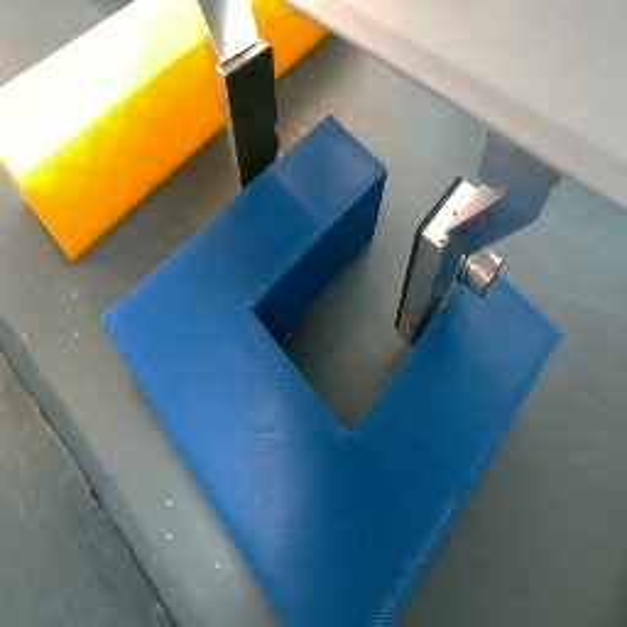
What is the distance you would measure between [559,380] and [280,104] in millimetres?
157

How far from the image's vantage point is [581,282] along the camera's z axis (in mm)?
159

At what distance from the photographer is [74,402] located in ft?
0.445

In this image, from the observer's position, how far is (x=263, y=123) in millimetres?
154

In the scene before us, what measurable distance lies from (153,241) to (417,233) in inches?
4.33

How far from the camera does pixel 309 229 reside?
0.476ft

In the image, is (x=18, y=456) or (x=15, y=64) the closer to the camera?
(x=18, y=456)

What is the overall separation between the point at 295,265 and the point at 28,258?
11.4cm

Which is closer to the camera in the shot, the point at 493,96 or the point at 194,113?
the point at 493,96

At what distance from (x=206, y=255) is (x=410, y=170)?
0.101 m

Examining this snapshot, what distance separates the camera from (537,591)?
0.116 m

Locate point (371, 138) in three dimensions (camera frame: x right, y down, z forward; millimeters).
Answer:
(32, -65, 188)

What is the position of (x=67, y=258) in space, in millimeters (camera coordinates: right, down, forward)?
(-100, -17, 158)

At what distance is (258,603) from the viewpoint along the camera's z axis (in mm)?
114

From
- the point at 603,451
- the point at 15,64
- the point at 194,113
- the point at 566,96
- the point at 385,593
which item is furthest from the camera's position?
the point at 15,64

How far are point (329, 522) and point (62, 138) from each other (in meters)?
0.132

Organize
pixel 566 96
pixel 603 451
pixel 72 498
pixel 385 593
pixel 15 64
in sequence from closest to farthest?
pixel 566 96, pixel 385 593, pixel 72 498, pixel 603 451, pixel 15 64

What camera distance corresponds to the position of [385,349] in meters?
0.146

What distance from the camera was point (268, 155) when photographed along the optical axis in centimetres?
16.6

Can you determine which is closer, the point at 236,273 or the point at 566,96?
the point at 566,96

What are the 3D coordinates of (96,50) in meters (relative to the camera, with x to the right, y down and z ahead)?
(-0.084, -0.079, 0.151)

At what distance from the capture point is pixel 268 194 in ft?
0.496

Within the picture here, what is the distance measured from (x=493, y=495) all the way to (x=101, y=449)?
0.133 meters
